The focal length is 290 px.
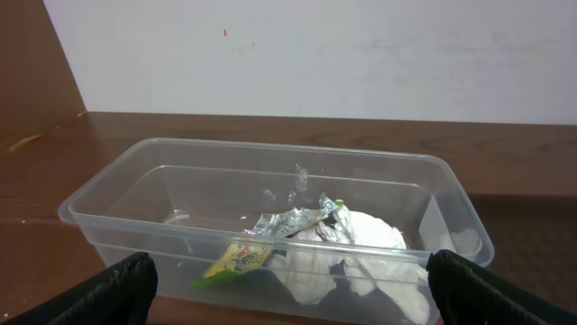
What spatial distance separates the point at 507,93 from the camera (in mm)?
555

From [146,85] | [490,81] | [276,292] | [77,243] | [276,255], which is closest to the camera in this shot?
[276,255]

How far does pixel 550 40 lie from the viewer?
50.3 cm

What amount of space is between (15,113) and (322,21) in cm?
59.0

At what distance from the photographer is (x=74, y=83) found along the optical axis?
2.148 feet

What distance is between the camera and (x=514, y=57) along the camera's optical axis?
1.715 ft

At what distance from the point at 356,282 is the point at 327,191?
11.8 cm

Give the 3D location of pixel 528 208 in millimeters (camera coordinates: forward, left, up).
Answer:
(356, -293, -56)

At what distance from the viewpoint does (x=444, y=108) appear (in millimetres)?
584

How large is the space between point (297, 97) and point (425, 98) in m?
0.26

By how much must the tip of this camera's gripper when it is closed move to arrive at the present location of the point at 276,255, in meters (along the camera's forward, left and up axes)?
(0.125, 0.010, -0.036)

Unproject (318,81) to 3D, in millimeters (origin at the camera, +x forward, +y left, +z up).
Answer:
(588, -57, 163)

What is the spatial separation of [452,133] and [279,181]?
393mm

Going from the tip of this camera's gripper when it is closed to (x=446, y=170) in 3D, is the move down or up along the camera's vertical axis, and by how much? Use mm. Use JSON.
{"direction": "up", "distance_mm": 27}

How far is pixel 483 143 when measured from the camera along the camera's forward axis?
51.1cm

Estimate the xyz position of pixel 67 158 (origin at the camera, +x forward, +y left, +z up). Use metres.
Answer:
(0.496, 0.382, 0.008)

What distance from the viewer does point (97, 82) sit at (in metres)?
0.65

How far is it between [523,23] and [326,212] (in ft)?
1.65

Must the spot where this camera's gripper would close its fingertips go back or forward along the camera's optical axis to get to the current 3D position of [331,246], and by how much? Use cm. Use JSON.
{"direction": "forward", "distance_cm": 10.4}

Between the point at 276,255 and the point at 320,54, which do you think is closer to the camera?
the point at 276,255

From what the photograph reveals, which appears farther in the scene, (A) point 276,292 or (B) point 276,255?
(A) point 276,292

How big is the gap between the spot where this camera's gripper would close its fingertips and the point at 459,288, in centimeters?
5.0

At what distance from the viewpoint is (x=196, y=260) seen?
0.23m

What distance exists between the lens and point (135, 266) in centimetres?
8.5

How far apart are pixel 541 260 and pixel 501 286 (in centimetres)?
31.2

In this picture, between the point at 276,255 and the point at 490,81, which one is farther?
the point at 490,81

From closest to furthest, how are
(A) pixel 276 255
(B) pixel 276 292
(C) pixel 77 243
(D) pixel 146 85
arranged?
(A) pixel 276 255 < (B) pixel 276 292 < (C) pixel 77 243 < (D) pixel 146 85
